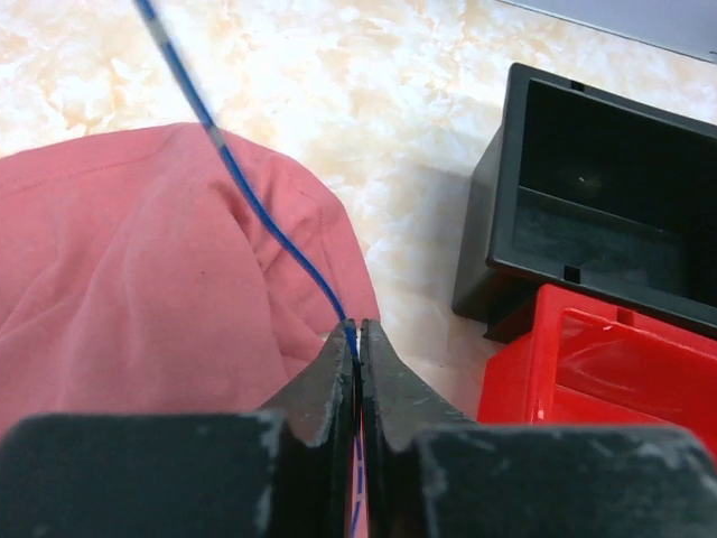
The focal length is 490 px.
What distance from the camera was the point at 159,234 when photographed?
0.20 m

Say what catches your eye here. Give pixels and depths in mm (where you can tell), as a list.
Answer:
- pink cloth [44,280]: 228 mm
- cable [257,202]

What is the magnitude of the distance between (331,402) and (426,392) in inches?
0.73

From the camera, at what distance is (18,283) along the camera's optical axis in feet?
0.76

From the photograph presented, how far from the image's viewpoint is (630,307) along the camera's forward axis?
0.640ft

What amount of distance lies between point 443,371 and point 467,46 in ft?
0.83

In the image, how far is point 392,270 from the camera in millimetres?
273

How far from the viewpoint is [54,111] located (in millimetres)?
284

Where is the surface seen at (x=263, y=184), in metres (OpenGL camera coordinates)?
(-0.050, 0.045, -0.255)

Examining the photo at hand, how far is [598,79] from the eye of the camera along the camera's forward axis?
373 mm

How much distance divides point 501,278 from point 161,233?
147 millimetres

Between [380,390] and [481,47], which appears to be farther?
[481,47]

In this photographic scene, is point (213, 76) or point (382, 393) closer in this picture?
point (382, 393)

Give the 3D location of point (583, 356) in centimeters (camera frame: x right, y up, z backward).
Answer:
(10.2, -4.0, -21.9)

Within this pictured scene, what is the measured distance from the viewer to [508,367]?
22.3cm

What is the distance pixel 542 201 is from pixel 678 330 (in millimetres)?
133

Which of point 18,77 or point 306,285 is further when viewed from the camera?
point 18,77

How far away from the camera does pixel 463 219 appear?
0.30m
